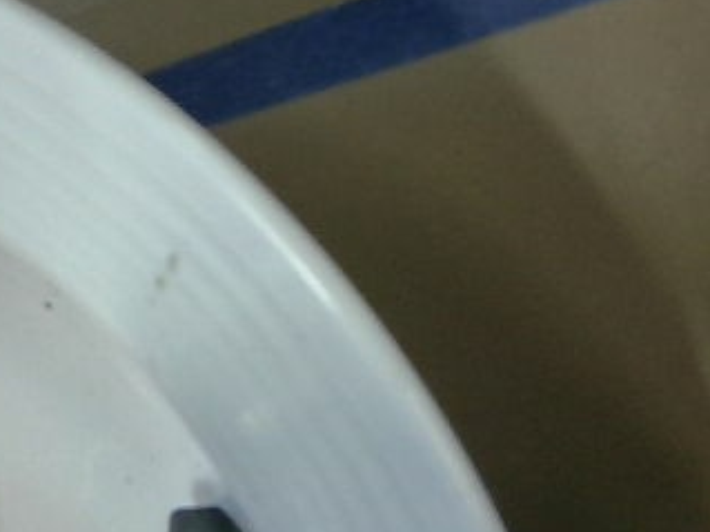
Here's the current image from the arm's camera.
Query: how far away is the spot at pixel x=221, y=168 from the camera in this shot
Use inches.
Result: 4.0in
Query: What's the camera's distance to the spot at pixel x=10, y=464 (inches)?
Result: 6.1in
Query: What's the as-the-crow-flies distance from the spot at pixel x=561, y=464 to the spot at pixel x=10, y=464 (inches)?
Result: 3.2in
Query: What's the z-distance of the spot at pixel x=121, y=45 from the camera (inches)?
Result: 5.6in
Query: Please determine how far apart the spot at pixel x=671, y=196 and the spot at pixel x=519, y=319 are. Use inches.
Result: 0.9in
